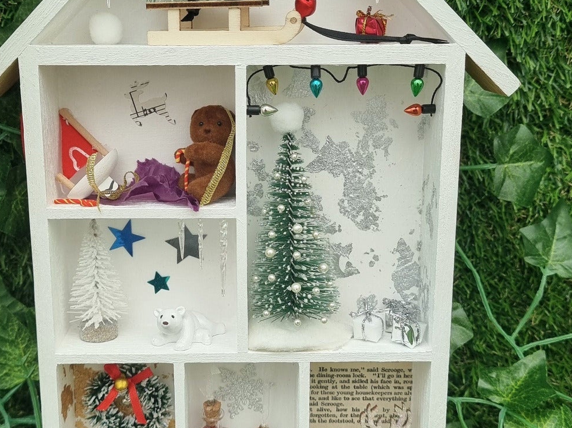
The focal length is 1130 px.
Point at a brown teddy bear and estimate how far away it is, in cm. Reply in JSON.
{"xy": [207, 152], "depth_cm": 43.8}
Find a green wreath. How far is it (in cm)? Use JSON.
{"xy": [123, 407], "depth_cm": 47.7}
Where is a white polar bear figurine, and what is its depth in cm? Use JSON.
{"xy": [184, 328], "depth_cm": 44.4}
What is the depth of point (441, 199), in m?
0.429
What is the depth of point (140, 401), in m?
0.472
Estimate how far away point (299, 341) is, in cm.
43.8
